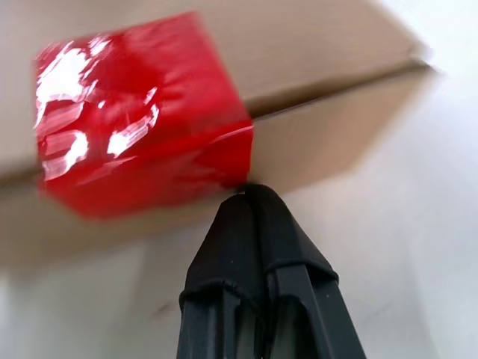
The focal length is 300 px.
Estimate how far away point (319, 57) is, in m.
0.075
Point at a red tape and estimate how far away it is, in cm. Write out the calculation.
Position in the image: (143, 126)
Edges: (37, 142), (237, 96)
Apparent size = √((237 − 37)² + (142 − 96)²) = 205 px
Actual size ≈ 4.4 cm
Distance = focal length × actual size / apparent size = 300 × 4.4 / 205 = 6.4 cm
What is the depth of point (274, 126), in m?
0.072
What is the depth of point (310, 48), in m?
0.077
